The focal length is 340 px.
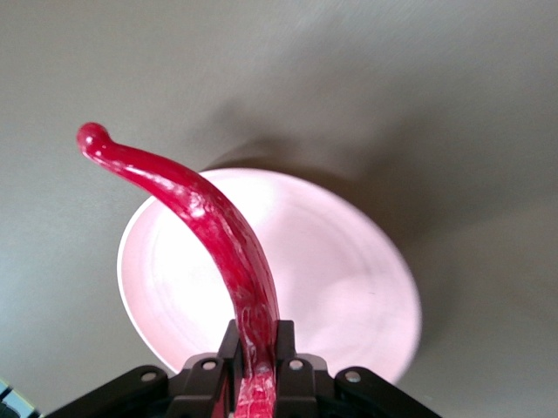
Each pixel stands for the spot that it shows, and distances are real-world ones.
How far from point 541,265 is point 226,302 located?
19.8cm

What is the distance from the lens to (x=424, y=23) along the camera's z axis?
152 millimetres

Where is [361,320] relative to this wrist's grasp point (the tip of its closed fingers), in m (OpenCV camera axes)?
(0.062, 0.008, 0.056)

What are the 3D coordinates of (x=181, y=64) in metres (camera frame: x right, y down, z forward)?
(-0.055, -0.082, 0.185)

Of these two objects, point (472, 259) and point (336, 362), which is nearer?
point (472, 259)

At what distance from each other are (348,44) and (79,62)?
0.156m

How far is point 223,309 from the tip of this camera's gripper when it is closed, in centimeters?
9.1

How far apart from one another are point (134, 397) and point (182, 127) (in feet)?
0.483

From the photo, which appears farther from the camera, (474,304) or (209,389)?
(474,304)

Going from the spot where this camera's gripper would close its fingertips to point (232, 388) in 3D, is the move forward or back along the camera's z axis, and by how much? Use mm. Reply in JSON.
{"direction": "back", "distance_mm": 37}

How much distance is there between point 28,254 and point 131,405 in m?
0.251

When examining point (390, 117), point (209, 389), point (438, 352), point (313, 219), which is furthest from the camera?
point (438, 352)

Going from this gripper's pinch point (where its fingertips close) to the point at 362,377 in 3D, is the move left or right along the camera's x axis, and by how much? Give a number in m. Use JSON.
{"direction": "right", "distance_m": 0.036}

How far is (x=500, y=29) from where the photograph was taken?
14.7 cm

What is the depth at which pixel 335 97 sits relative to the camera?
0.574 feet

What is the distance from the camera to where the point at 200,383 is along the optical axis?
0.107 metres

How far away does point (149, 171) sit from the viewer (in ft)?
0.389

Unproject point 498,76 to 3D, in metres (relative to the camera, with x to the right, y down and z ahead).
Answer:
(0.100, -0.063, 0.155)

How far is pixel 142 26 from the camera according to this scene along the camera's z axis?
18.1cm

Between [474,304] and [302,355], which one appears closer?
[302,355]

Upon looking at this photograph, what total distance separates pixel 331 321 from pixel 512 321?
0.112m

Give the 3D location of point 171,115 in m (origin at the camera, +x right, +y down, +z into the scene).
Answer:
(-0.065, -0.058, 0.199)

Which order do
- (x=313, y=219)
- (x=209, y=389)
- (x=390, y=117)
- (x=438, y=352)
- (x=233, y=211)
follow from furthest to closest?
(x=438, y=352), (x=313, y=219), (x=390, y=117), (x=233, y=211), (x=209, y=389)

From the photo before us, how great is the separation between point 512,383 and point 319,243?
0.552 feet

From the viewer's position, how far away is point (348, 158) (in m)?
0.187

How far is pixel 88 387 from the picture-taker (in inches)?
13.94

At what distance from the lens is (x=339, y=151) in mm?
187
